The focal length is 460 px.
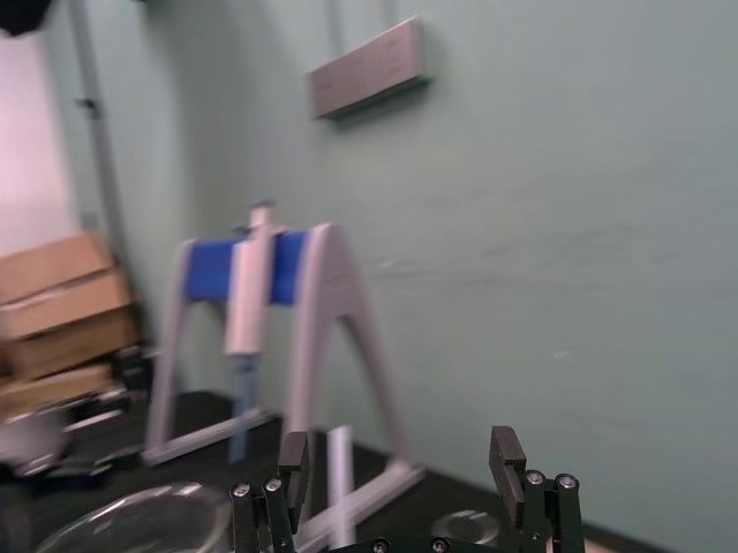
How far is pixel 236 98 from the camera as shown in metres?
1.09

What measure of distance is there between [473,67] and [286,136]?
1.522ft

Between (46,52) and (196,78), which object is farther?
(46,52)

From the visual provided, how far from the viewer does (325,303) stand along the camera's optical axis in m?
0.38

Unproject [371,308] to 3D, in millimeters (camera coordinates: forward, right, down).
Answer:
(893, -3, 48)

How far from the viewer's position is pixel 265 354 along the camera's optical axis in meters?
1.19

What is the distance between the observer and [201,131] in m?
1.24

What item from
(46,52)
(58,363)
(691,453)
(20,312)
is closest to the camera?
(691,453)

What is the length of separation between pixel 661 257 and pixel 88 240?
1.79 metres

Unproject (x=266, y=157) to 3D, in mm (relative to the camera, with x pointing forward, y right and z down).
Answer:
(1048, -246, -293)

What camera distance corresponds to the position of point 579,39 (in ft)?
1.84

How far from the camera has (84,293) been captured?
1601 millimetres

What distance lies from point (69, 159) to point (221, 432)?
217.8cm

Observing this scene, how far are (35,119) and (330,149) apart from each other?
6.777 feet

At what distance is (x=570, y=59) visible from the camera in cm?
57.3

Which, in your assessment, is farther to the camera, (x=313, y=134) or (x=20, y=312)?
(x=20, y=312)

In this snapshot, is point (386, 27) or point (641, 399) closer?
point (641, 399)

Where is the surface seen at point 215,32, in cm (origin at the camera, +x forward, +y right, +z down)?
(110.8, -39.0, -61.9)

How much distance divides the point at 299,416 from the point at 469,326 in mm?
433

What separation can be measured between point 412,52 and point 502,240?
0.32 meters

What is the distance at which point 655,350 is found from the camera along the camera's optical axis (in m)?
0.56

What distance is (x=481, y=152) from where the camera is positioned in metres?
0.68

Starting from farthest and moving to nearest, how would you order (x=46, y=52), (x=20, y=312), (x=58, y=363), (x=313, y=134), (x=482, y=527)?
1. (x=46, y=52)
2. (x=58, y=363)
3. (x=20, y=312)
4. (x=313, y=134)
5. (x=482, y=527)
